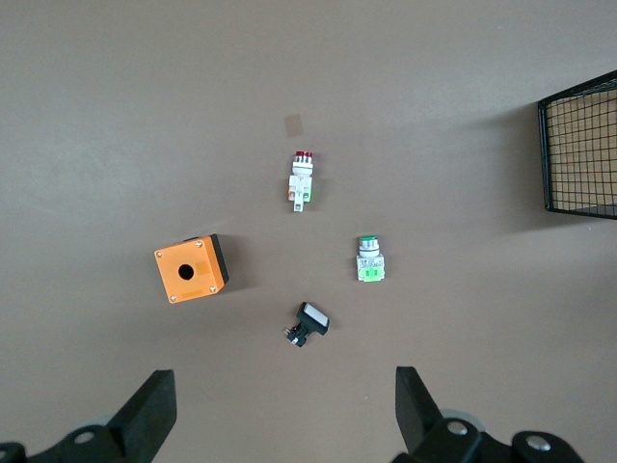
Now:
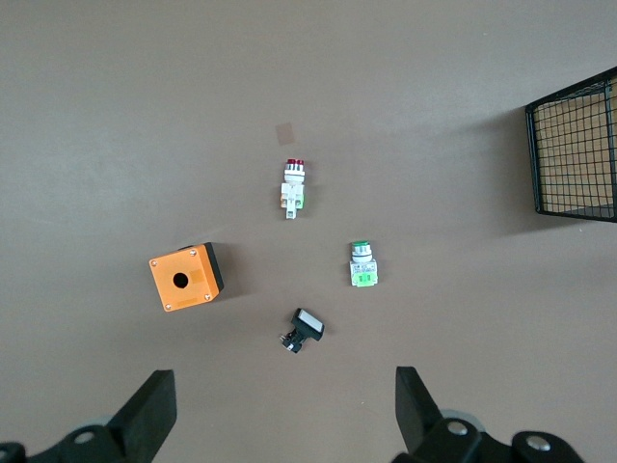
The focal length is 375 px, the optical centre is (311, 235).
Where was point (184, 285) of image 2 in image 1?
[189, 277]
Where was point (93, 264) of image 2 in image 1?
[97, 254]
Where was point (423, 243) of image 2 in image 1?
[431, 239]
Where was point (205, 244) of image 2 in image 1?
[211, 236]
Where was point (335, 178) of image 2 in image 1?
[344, 172]
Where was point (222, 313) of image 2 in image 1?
[226, 305]
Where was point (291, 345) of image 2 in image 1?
[296, 339]
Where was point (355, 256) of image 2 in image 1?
[362, 250]
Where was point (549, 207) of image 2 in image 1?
[560, 205]
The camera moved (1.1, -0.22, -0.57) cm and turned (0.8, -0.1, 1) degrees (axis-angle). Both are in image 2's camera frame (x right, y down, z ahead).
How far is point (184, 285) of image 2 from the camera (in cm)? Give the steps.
Same point in image 1: (189, 277)
Lens distortion: small
Corrected for the turn = (189, 277) rotated by (-0.8, 0.1, -1) degrees = (190, 284)
Disparity in x = 190 - 184 = 6 px, too small to triangulate
Estimated depth ~ 51.4 cm
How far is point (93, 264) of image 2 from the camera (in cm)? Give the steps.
Same point in image 1: (97, 254)
Lens distortion: small
Corrected for the turn = (97, 254) rotated by (-0.8, 0.1, -1) degrees = (98, 263)
Disparity in x = 98 - 93 = 5 px, too small to triangulate
Estimated depth ~ 57.5 cm
